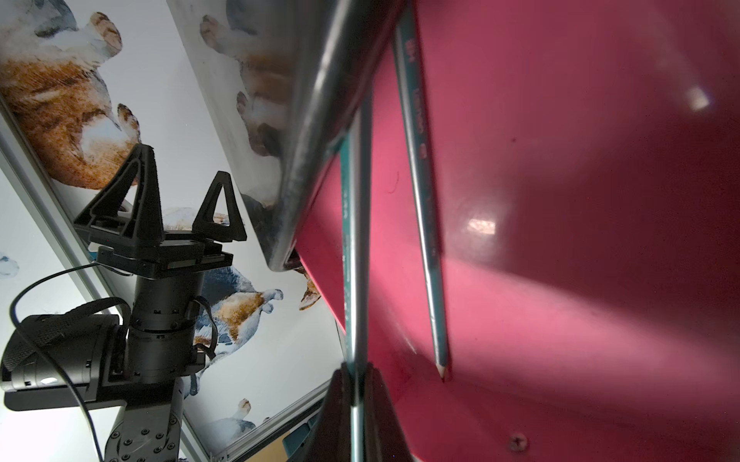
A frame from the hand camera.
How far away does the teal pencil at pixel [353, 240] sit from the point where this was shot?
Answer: 6.8cm
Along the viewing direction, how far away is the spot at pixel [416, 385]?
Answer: 16.2cm
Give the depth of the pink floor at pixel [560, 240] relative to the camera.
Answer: 7.0cm
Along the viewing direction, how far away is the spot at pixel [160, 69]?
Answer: 40.7cm
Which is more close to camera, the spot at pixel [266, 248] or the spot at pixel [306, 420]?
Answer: The spot at pixel [266, 248]
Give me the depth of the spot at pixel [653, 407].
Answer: 7.0cm
